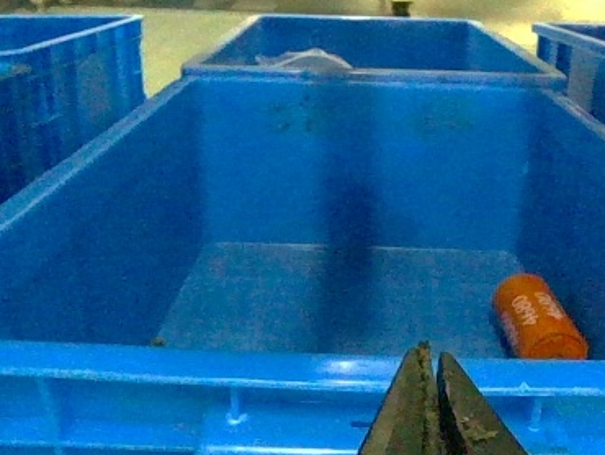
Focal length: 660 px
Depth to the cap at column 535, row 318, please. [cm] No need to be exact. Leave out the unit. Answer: 42
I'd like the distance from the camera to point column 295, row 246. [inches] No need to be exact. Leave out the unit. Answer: 24
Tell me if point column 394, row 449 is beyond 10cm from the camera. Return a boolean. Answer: False
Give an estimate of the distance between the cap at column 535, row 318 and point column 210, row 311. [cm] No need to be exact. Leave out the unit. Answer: 25
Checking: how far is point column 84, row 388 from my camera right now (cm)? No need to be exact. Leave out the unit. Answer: 19
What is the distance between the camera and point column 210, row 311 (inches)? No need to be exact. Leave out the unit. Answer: 21
